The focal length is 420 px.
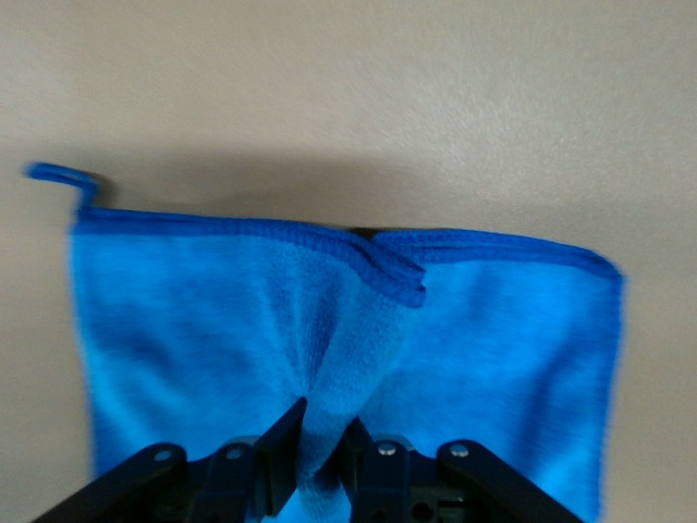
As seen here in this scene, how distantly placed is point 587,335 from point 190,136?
0.17 m

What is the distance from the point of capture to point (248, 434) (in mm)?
169

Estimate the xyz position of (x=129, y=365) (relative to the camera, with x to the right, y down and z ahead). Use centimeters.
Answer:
(-8.9, 4.1, 16.7)

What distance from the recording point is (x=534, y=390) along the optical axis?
0.546ft

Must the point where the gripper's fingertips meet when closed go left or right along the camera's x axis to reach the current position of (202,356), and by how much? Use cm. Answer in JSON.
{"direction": "left", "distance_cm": 4.8}

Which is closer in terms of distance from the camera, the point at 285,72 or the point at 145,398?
the point at 285,72

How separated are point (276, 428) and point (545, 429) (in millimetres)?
112

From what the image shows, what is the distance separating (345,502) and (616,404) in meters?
0.14

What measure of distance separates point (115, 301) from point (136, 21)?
10.1 cm

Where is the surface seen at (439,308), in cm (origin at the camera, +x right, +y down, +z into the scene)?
(3.3, 1.7, 15.8)

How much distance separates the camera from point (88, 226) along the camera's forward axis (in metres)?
0.15

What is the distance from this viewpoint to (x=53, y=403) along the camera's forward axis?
0.590 ft

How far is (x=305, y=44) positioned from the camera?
14.5 centimetres

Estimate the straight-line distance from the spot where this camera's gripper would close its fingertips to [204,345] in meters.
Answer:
0.05

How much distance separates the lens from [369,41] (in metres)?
0.14

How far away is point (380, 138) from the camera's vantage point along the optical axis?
152 millimetres

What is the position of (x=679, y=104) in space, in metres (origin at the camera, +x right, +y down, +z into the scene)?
(0.115, -0.056, 0.147)

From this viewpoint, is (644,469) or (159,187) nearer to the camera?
(159,187)

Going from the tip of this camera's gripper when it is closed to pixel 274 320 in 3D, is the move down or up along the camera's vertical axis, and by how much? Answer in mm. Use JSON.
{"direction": "up", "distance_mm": 38}

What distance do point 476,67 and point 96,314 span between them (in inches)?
6.64

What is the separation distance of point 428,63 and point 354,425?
0.12 m

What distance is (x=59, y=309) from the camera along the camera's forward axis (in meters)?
0.17

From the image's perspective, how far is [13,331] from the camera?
17.2cm

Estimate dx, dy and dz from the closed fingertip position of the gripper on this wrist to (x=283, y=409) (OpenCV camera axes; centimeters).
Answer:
(-1.6, -0.2, 0.2)
